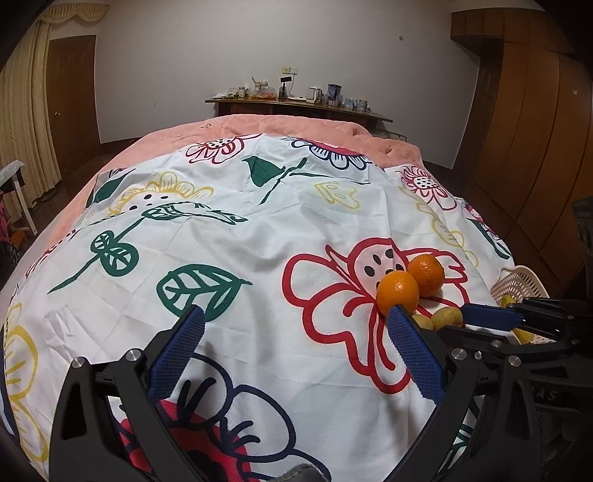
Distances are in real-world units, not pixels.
how far between pixel (372, 277) and pixel (407, 130)
Answer:
Approx. 123.5 inches.
What distance is there between pixel (299, 254) and pixel (403, 202)?
Answer:
Approx. 8.1 inches.
In three-dimensional space, how far apart are pixel (346, 166) and pixel (328, 147)?
Answer:
Approx. 2.7 inches.
Is pixel (328, 147) less than 9 inches from the camera?
Answer:
No.
